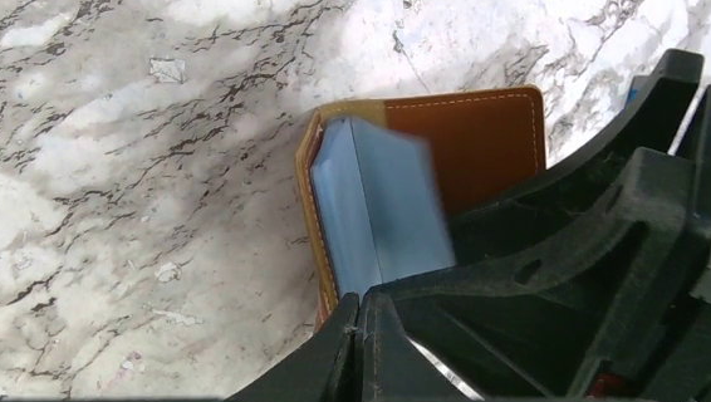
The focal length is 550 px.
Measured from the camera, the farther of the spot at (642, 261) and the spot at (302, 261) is the spot at (302, 261).
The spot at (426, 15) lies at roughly 245 millimetres from the camera.
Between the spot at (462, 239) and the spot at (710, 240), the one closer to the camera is the spot at (710, 240).
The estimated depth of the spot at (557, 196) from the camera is 178 millimetres.
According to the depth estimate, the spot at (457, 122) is 196 millimetres from the camera.
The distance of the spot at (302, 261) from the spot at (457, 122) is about 86 millimetres.
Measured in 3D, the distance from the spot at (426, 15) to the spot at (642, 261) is 168 millimetres.
